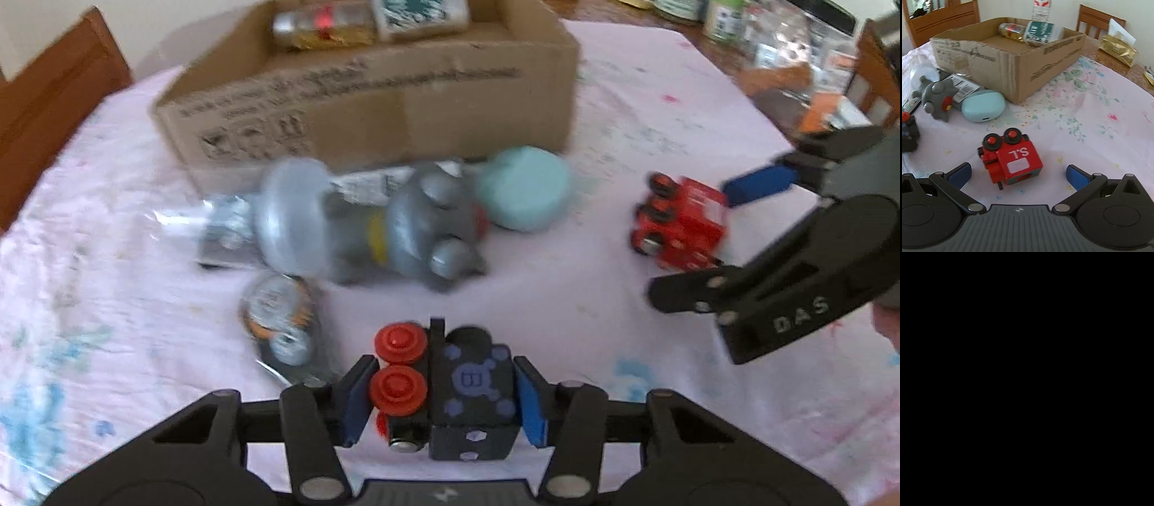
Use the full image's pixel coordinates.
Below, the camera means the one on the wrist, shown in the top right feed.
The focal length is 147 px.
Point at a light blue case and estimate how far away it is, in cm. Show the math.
Position in the image: (984, 105)
Opposite edges: (962, 114), (1004, 97)
Size in the image = √((1004 - 962)² + (114 - 97)²) = 45 px
True size ≈ 5.8 cm
Distance from the camera = focal length · true size / size in the image = 147 · 5.8 / 45 = 18.9 cm
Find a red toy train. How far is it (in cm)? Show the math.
Position in the image: (1013, 156)
Opposite edges: (985, 168), (1033, 144)
Size in the image = √((1033 - 985)² + (168 - 144)²) = 54 px
True size ≈ 4.9 cm
Distance from the camera = focal length · true size / size in the image = 147 · 4.9 / 54 = 13.3 cm
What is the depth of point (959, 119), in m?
0.190
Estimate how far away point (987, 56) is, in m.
0.166
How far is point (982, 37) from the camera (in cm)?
33.7
